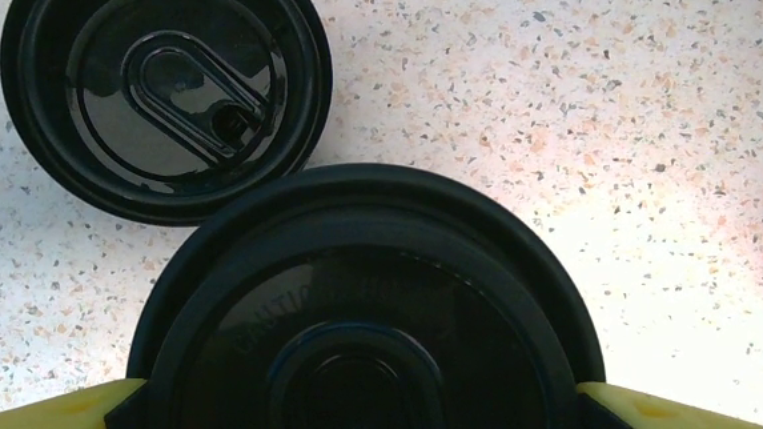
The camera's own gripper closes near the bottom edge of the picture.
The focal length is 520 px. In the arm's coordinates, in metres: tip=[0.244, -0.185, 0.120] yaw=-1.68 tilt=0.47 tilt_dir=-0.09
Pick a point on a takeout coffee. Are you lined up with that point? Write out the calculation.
Takeout coffee: at (366, 364)
Where the gripper would land: (361, 408)
Error right in the picture ≈ 0.002 m
Error up in the picture ≈ 0.011 m
Picture right, in the arm's axes = (cos(yaw), sin(yaw)) = (cos(-1.68), sin(-1.68)) = (-0.109, -0.994)
Picture up, in the arm's axes = (-sin(yaw), cos(yaw)) = (0.994, -0.109)
Move = error right × picture right + error up × picture up = 0.002 × (-0.109, -0.994) + 0.011 × (0.994, -0.109) = (0.011, -0.003) m
Goal = tip + move = (0.244, -0.185) + (0.011, -0.003) = (0.255, -0.188) m
Length of the move = √(0.011² + (-0.003)²) = 0.011 m
Lined up (within 0.02 m)? 0.011 < 0.02, so yes
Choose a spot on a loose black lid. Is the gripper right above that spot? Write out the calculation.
Loose black lid: at (167, 67)
Where the gripper would land: (361, 408)
Error right in the picture ≈ -0.061 m
Error up in the picture ≈ 0.082 m
Picture right, in the arm's axes = (cos(yaw), sin(yaw)) = (cos(-1.68), sin(-1.68)) = (-0.109, -0.994)
Picture up, in the arm's axes = (-sin(yaw), cos(yaw)) = (0.994, -0.109)
Move = error right × picture right + error up × picture up = -0.061 × (-0.109, -0.994) + 0.082 × (0.994, -0.109) = (0.088, 0.052) m
Goal = tip + move = (0.244, -0.185) + (0.088, 0.052) = (0.332, -0.133) m
Length of the move = √(0.088² + 0.052²) = 0.102 m
Lined up (within 0.02 m)? 0.102 ≥ 0.02, so no
